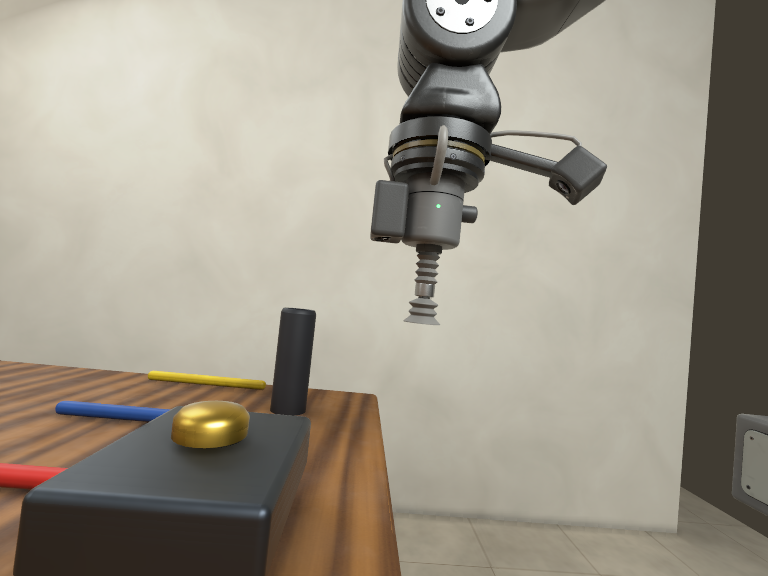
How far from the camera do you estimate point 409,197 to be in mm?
245

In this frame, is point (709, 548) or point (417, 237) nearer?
point (417, 237)

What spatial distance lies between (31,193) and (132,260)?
1.634 feet

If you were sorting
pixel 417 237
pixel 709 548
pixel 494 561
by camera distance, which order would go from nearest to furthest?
pixel 417 237 < pixel 494 561 < pixel 709 548

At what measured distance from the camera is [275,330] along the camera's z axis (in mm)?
1586

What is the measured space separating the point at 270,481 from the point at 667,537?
7.041 feet

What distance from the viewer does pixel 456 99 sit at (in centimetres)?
22.6

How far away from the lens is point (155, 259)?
156.8 cm

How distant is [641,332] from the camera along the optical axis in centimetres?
167.3

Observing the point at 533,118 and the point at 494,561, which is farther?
the point at 533,118

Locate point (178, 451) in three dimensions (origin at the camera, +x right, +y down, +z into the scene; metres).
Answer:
(-0.130, 0.104, 0.235)

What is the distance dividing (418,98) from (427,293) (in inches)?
4.81

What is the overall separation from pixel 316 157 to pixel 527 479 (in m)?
1.69

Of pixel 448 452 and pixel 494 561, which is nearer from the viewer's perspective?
pixel 494 561

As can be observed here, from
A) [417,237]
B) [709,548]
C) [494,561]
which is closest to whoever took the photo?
[417,237]

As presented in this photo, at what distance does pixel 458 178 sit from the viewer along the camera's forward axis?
240 mm

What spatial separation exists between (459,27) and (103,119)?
1.92 m

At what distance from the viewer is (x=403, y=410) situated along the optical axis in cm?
160.5

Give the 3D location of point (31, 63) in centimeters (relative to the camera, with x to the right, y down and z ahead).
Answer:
(-148.8, -94.8, 156.5)

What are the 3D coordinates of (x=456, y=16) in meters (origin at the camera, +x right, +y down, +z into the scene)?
(0.043, -0.162, 0.222)

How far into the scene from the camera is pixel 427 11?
223mm

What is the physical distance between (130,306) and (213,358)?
408 millimetres

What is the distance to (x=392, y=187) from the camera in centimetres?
23.7
